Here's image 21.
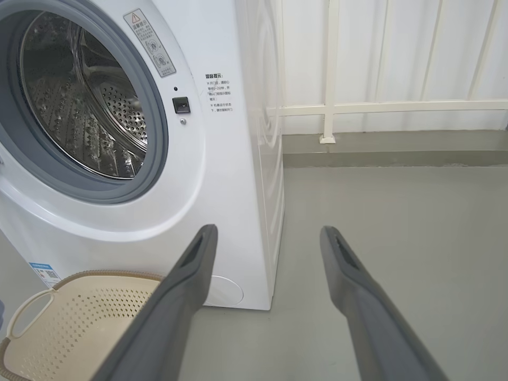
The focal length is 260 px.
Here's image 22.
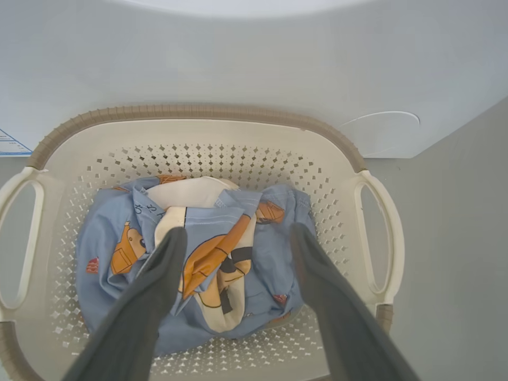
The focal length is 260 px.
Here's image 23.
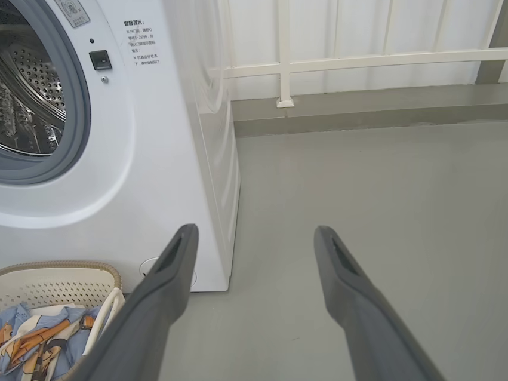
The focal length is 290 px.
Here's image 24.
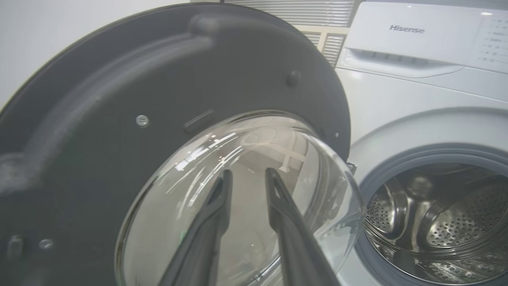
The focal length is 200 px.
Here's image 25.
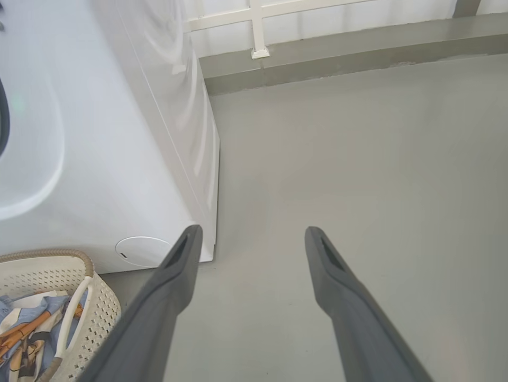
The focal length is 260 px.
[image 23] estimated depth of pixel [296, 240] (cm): 68.9
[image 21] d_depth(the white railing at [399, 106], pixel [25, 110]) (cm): 58.2
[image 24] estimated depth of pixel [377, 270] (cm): 39.4
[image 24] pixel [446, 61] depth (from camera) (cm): 29.0
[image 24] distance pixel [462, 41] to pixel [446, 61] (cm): 3.5
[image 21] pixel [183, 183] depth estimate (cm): 41.9
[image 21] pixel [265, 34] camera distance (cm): 42.3
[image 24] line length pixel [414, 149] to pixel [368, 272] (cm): 27.3
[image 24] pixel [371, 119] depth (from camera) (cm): 36.0
